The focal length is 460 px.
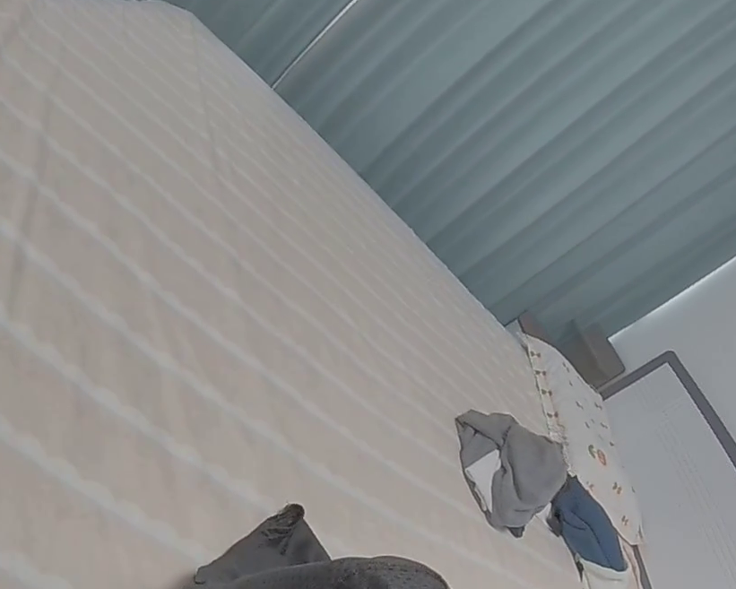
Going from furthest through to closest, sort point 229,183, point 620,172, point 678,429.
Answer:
point 620,172
point 678,429
point 229,183

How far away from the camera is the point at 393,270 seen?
1.08 metres

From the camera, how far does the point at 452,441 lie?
2.451 feet

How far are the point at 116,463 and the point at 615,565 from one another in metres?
0.92

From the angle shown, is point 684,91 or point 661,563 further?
point 684,91

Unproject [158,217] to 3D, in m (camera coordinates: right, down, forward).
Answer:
(-0.253, -0.098, 0.543)

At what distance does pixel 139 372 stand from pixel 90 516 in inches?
5.58

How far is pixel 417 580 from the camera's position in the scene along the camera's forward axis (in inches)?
3.40

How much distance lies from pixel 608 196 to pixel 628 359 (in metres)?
0.68

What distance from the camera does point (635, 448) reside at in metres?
1.42

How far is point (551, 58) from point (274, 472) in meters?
1.58

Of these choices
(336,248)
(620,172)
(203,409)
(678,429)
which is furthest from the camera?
(620,172)

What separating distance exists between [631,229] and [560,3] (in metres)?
0.88

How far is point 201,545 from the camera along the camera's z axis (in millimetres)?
317

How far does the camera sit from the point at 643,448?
4.576 feet

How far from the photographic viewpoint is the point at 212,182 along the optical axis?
69.8cm

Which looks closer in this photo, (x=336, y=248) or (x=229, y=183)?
(x=229, y=183)

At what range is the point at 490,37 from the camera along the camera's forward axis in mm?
1435

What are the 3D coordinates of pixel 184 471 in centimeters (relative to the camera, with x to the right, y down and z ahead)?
(-15.5, 14.2, 35.3)

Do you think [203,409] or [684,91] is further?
[684,91]

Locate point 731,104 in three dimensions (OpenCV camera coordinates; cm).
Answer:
(133.2, -76.8, 141.5)

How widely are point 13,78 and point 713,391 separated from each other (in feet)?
6.44

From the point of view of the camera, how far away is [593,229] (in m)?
1.72
